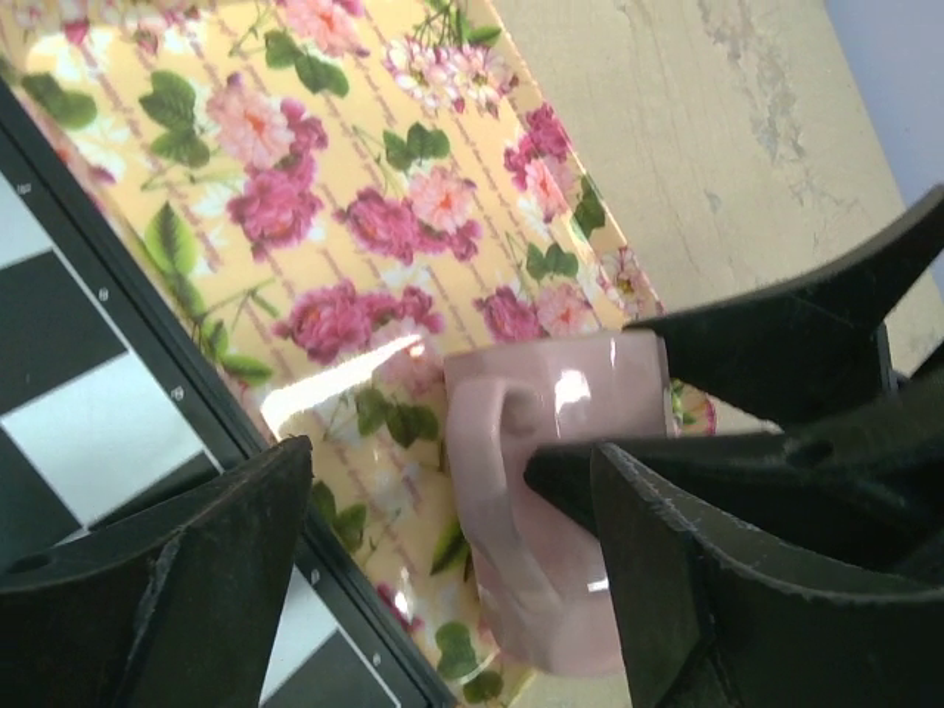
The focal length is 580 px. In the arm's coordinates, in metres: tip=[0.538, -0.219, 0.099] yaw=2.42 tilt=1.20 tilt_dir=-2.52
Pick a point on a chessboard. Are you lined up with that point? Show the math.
Chessboard: pixel (109, 431)
Going straight down, the gripper lands at: (347, 477)
Error right in the image ≈ -0.077 m
Error up in the image ≈ 0.008 m
Image right, in the arm's axes = (cos(yaw), sin(yaw)) = (cos(2.42), sin(2.42)) = (-0.751, 0.661)
Image up, in the arm's axes = (-sin(yaw), cos(yaw)) = (-0.661, -0.751)
Move = error right × image right + error up × image up = -0.077 × (-0.751, 0.661) + 0.008 × (-0.661, -0.751) = (0.053, -0.057) m
Target = tip + move = (0.538, -0.219) + (0.053, -0.057) = (0.591, -0.276) m
Distance to move = √(0.053² + (-0.057)²) = 0.078 m
Lined up (within 0.02 m)? 0.078 ≥ 0.02, so no
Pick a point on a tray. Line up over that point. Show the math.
Tray: pixel (348, 188)
Going straight down, the gripper lands at: (347, 477)
Error right in the image ≈ -0.010 m
Error up in the image ≈ 0.116 m
Image right, in the arm's axes = (cos(yaw), sin(yaw)) = (cos(2.42), sin(2.42)) = (-0.751, 0.661)
Image up, in the arm's axes = (-sin(yaw), cos(yaw)) = (-0.661, -0.751)
Move = error right × image right + error up × image up = -0.010 × (-0.751, 0.661) + 0.116 × (-0.661, -0.751) = (-0.069, -0.094) m
Target = tip + move = (0.538, -0.219) + (-0.069, -0.094) = (0.469, -0.313) m
Distance to move = √((-0.069)² + (-0.094)²) = 0.117 m
Already lined up (within 0.02 m)? 0.117 ≥ 0.02, so no
